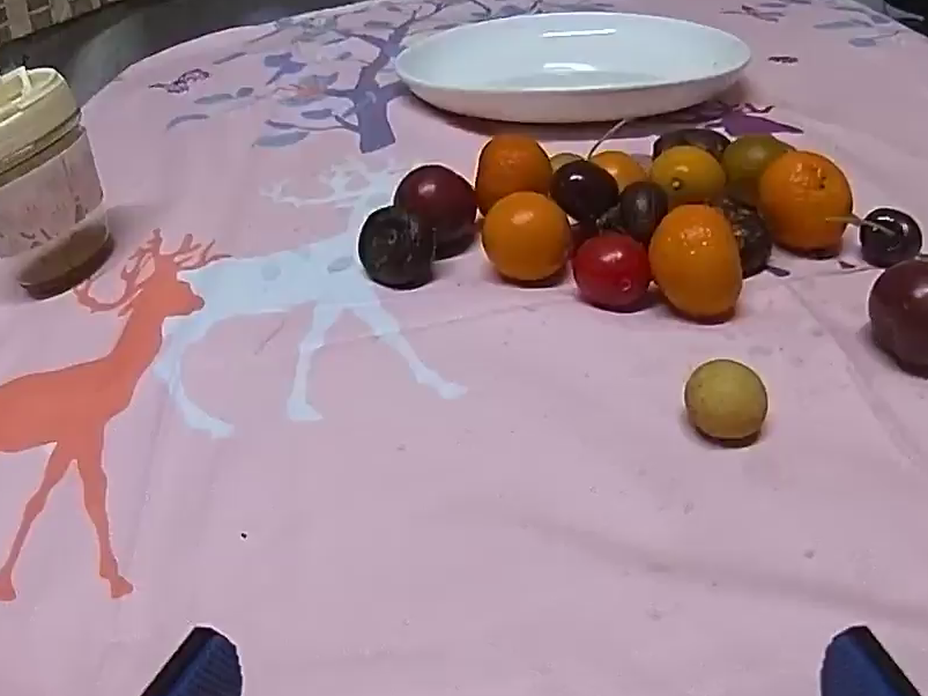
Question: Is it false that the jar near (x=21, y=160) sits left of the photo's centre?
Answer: no

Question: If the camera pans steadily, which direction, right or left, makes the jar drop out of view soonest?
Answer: right

